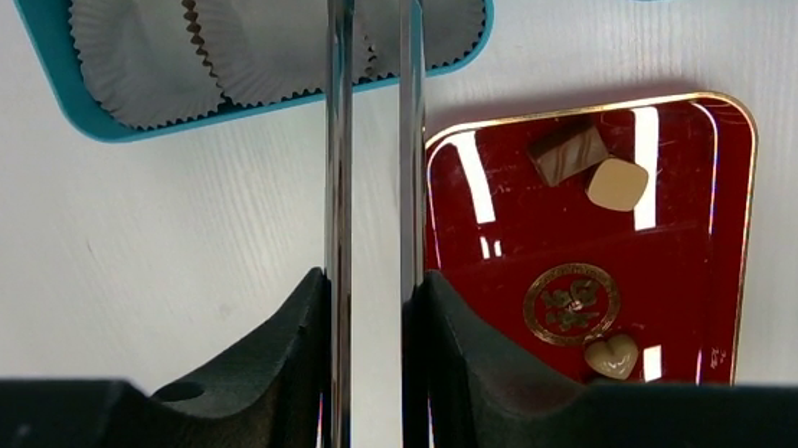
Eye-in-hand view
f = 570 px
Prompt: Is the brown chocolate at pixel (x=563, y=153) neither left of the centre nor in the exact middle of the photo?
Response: yes

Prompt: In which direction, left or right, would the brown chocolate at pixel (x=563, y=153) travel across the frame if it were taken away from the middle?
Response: right

